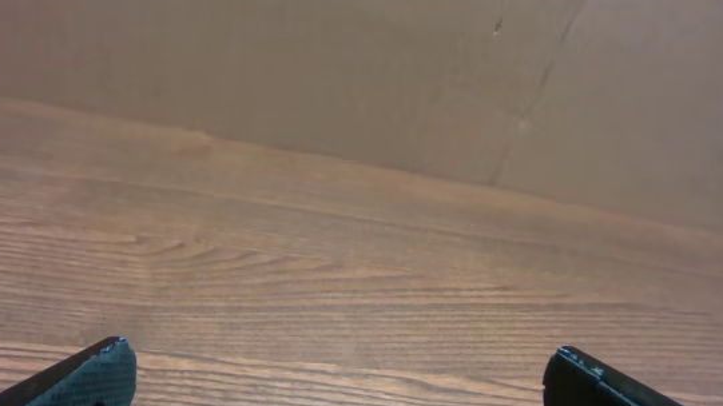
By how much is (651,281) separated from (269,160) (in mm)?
505

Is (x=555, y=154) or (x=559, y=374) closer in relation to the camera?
(x=559, y=374)

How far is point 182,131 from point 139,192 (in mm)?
165

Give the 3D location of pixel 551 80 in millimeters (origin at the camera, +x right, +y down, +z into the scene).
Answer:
(262, -169, 613)

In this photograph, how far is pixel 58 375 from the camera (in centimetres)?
7.0

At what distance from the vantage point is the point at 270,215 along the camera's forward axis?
1.465 feet

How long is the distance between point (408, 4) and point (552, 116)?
10.77 inches

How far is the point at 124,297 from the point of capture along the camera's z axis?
30.3cm

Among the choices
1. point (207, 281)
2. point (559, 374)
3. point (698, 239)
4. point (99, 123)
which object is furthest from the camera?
point (698, 239)

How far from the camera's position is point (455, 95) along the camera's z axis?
601mm

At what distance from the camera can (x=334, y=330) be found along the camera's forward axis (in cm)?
33.3

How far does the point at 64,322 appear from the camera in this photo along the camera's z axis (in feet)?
0.89

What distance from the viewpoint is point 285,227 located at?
434 millimetres

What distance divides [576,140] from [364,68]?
13.78 inches

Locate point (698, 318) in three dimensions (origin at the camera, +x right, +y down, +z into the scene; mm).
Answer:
(384, 132, 505)

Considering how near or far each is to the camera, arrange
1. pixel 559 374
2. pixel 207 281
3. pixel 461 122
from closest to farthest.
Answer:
pixel 559 374 → pixel 207 281 → pixel 461 122

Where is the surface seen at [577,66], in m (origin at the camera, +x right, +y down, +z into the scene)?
(0.296, -0.188, 0.608)

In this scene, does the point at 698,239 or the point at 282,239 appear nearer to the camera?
the point at 282,239

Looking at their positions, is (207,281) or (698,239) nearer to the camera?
(207,281)

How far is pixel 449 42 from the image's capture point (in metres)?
0.56

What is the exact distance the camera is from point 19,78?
50.3 centimetres

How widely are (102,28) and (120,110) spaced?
9.8 cm

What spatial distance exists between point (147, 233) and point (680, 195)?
832mm
